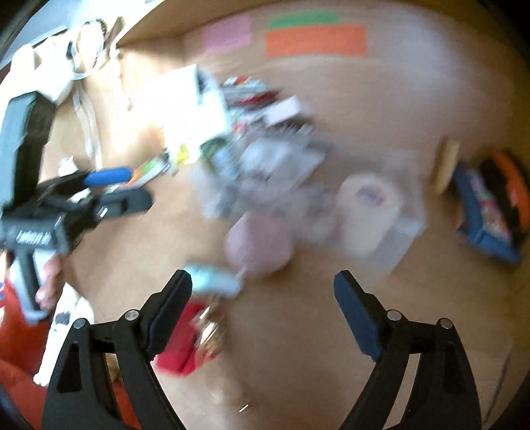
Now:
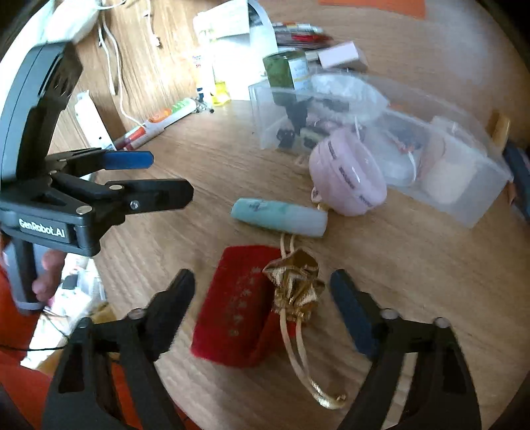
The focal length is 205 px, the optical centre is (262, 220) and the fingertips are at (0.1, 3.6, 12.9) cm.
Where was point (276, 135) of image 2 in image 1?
[216, 206]
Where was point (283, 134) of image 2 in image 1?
[222, 204]
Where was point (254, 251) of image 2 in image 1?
[190, 307]
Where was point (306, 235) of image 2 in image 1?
[224, 296]
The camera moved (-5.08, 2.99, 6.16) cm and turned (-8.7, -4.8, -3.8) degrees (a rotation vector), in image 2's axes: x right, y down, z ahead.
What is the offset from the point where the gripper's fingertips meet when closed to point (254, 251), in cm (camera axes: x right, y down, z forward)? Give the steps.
Match in image 1: (190, 307)
Lens distortion: too large to triangulate
Depth ≈ 12.4 cm
Right of the camera = (x − centre x) × depth ÷ focal length = (254 − 262) × 12.4 ÷ 205 = -0.5 cm
Down from the camera = (y − centre y) × depth ÷ focal length = (251 − 220) × 12.4 ÷ 205 = 1.9 cm
From the fingertips = (right, down, depth) − fingertips = (-0.5, 1.9, 12.4) − (0.1, 3.6, 12.9) = (-0.6, -1.7, -0.5) cm
Between the fingers? maybe
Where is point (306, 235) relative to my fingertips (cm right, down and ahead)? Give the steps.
Match in image 1: (224, 296)
Lens distortion: small
With the camera's turn undone = (224, 296) rotated by (8.7, 4.8, 3.8) degrees = (239, 260)
Disparity in x = 239 − 306 = -67 px
Pixels from centre = 239 − 262 = -23 px
Depth = (focal length × move right − pixels from centre × move ahead) ÷ disparity = (205 × (-5.08) − (-23) × 6.16) ÷ (-67) = (-1041.4 − (-141.68)) ÷ (-67) = -899.72 ÷ (-67) = 13.4 cm
Right of the camera = (x − centre x) × depth ÷ focal length = (306 − 262) × 13.4 ÷ 205 = 2.9 cm
Down from the camera = (y − centre y) × depth ÷ focal length = (235 − 220) × 13.4 ÷ 205 = 1.0 cm
From the fingertips = (right, down, depth) − fingertips = (2.9, 1.0, 13.4) − (0.1, 3.6, 12.9) = (2.8, -2.6, 0.5) cm
Between the fingers? no
